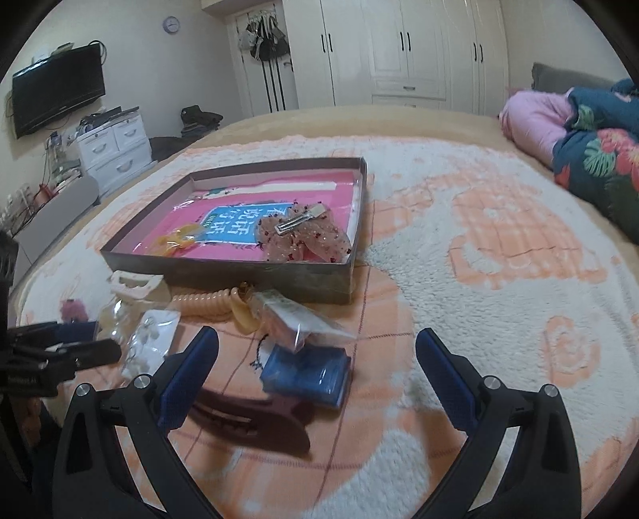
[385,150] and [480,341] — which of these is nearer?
[480,341]

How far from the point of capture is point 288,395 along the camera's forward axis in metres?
0.108

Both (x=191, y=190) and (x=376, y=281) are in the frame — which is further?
(x=191, y=190)

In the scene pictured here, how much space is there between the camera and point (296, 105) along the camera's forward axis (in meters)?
2.698

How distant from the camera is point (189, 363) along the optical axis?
0.252ft

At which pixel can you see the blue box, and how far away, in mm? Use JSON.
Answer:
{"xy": [306, 375], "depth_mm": 112}

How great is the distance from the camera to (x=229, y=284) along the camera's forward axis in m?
0.184

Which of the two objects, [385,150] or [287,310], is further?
[385,150]

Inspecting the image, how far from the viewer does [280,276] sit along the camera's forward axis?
0.167 m

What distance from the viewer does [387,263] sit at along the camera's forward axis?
19.9cm

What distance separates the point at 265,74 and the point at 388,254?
3.433 metres

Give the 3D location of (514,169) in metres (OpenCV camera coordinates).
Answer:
(0.417, -0.197, 0.362)

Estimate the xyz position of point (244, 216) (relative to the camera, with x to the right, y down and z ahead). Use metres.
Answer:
(-0.088, -0.056, 0.284)

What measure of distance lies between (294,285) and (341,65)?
2674mm

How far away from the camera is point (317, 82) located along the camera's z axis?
207.1cm

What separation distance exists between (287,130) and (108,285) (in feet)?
2.367

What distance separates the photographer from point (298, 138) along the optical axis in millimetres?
557

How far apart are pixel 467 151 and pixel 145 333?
0.640 m
